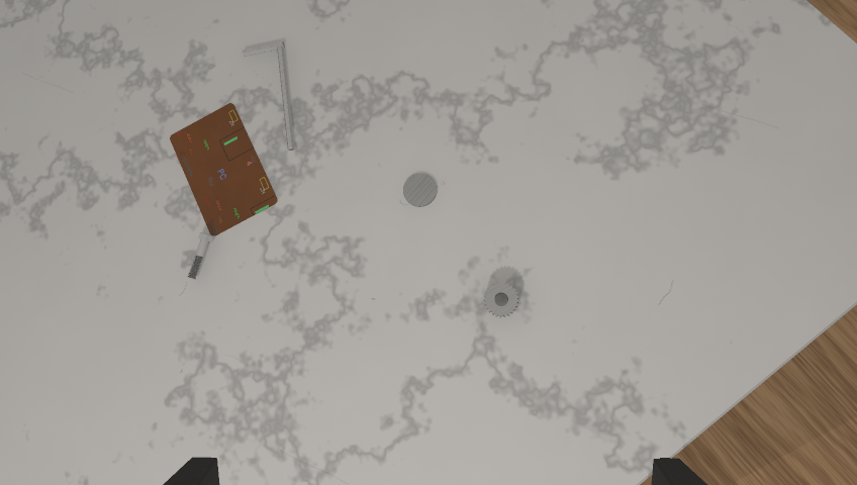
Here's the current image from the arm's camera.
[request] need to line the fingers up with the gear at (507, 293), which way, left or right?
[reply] Right.
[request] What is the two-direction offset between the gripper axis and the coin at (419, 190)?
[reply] Left: 0.010 m, then up: 0.020 m.
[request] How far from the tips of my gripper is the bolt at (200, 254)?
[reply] 0.326 m.
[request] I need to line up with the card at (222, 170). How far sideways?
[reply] Left: 0.152 m.
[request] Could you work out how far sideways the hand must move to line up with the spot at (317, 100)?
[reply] Left: 0.084 m.
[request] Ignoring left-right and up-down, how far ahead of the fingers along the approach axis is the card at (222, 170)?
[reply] 0.309 m.
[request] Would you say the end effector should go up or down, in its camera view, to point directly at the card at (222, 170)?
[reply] Up.
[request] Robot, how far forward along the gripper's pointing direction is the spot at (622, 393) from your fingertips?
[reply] 0.227 m.
